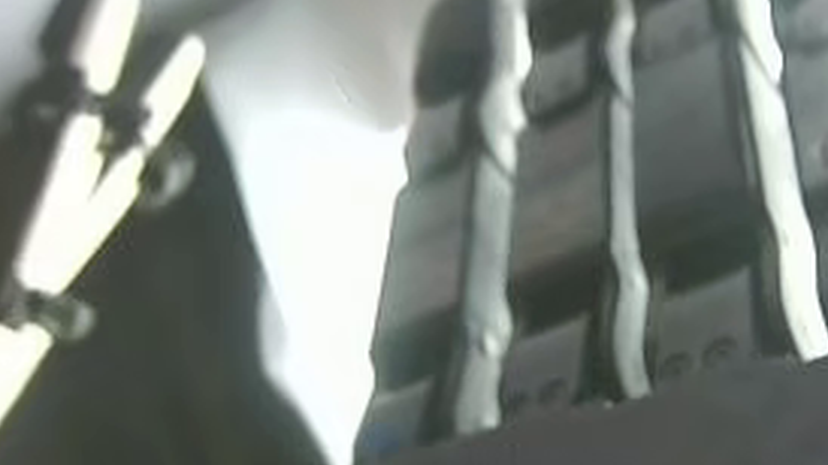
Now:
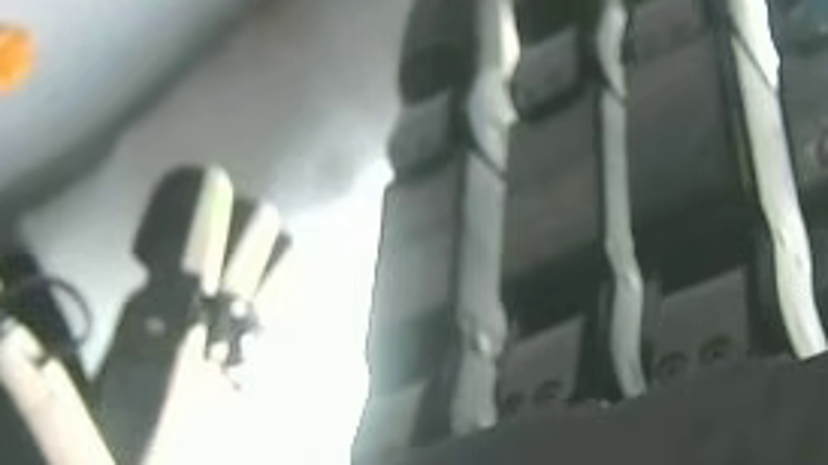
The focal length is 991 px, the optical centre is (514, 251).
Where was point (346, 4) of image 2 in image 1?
out of view
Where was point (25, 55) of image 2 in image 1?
out of view
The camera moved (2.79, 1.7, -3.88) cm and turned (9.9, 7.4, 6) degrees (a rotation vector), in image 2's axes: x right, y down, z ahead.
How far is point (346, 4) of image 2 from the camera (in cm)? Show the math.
In image 1: out of view, so can't triangulate
Estimated depth ≈ 48.8 cm
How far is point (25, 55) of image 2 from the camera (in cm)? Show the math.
In image 1: out of view, so can't triangulate
Estimated depth ≈ 42.0 cm
